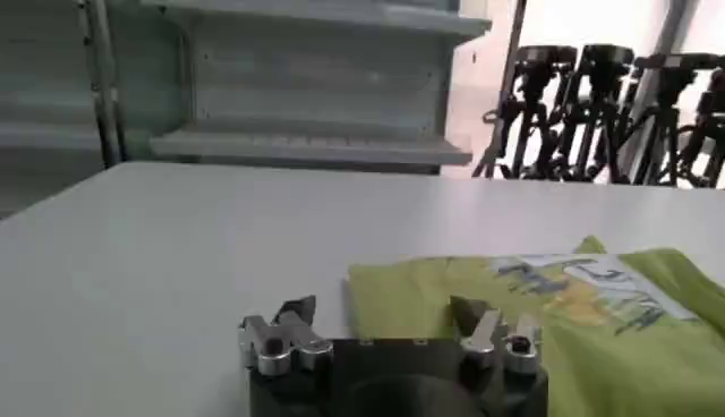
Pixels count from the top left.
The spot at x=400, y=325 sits 23.0 cm from the camera.
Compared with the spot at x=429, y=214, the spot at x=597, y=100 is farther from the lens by 84.5 cm.
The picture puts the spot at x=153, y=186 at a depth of 46.8 cm.
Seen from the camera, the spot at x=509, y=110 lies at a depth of 131.2 cm.
